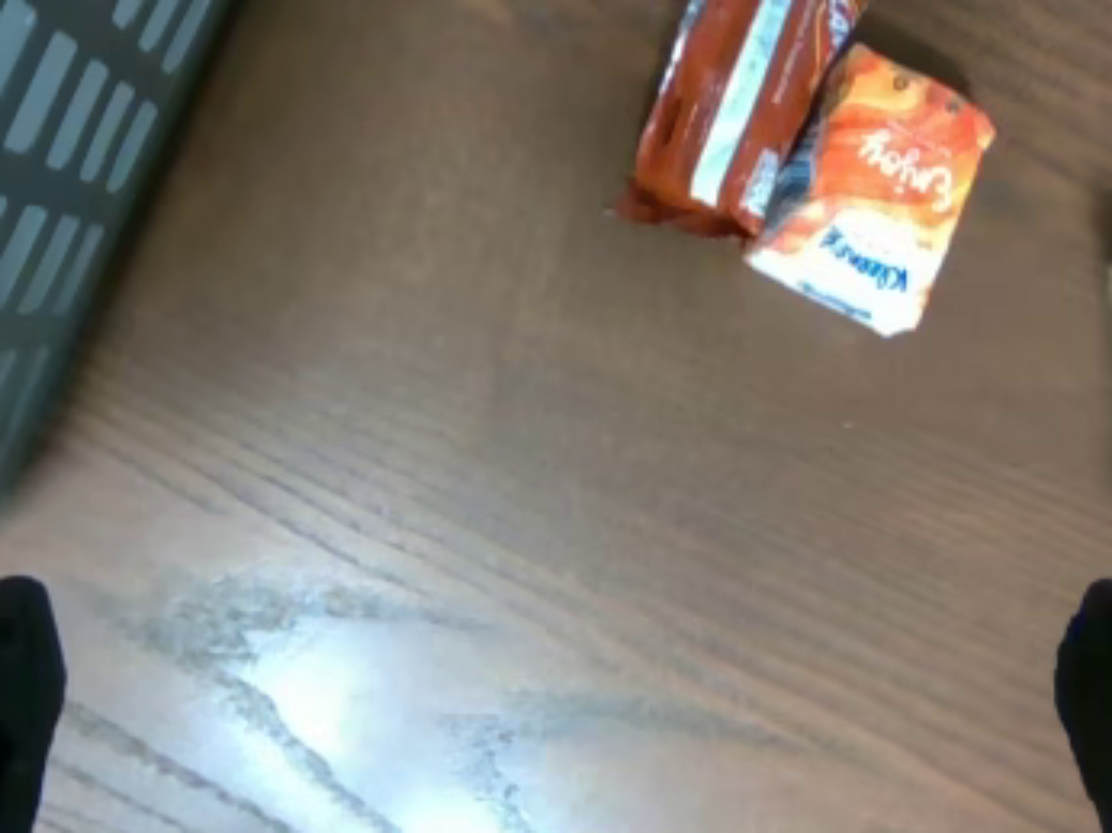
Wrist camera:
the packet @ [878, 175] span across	2.0 inches
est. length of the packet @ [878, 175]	2.9 inches
